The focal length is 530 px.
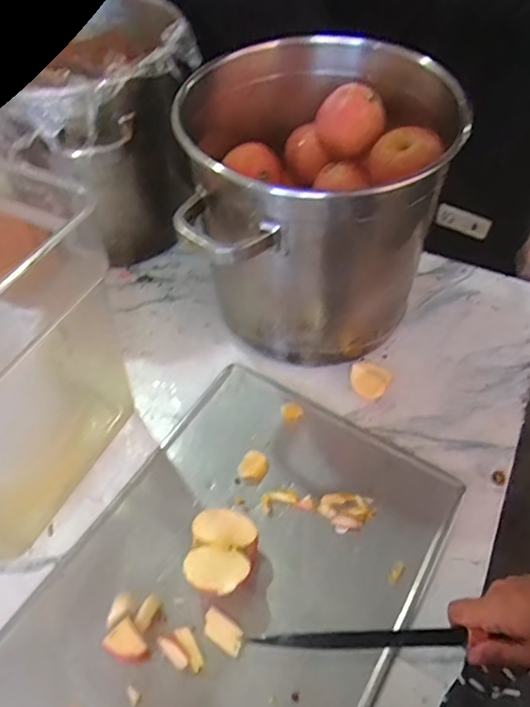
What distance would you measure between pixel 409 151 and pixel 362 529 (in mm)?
412

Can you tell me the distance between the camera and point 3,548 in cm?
55.5

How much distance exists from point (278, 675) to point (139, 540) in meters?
0.193

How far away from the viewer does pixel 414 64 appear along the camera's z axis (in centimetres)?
57.6

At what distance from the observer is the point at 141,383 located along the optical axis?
71.2cm

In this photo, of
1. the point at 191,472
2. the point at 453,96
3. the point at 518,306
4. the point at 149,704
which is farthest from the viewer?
the point at 518,306

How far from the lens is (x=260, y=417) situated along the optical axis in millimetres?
670

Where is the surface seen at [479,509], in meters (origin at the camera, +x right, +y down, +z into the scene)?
(0.238, 0.173, 0.594)

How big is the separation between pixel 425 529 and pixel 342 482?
0.101 m

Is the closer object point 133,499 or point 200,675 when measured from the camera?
point 200,675

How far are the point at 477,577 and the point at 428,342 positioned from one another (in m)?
0.302

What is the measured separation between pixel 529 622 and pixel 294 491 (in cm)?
26.3

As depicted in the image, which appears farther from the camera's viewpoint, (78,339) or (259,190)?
(78,339)

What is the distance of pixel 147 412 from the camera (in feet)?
2.248

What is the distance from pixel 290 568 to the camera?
1.858 ft

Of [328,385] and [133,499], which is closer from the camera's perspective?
[133,499]

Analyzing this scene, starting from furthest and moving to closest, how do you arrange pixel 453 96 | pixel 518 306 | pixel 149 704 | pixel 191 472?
pixel 518 306 → pixel 191 472 → pixel 453 96 → pixel 149 704

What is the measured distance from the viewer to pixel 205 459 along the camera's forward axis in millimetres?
645

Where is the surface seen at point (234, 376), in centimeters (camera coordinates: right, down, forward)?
(-4.0, 3.0, 70.8)

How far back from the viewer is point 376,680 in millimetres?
502

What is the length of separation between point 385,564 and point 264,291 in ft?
1.061

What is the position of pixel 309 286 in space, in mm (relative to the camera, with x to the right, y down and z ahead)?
(52, -78, 616)

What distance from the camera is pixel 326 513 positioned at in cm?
59.2
